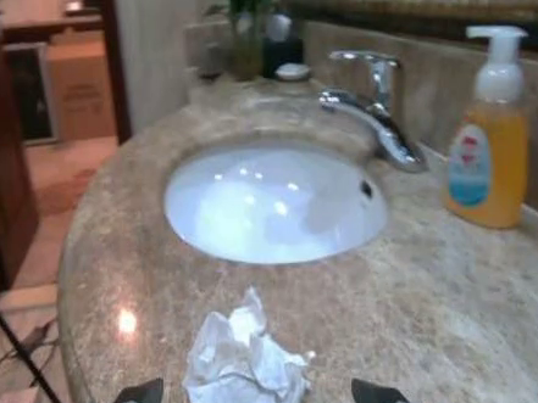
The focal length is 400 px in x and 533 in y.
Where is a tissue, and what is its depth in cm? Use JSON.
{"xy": [243, 384], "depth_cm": 27.8}
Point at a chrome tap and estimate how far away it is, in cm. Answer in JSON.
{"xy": [378, 112], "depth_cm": 61.7}
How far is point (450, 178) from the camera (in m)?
0.478
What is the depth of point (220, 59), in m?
1.404
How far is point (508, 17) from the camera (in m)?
0.468
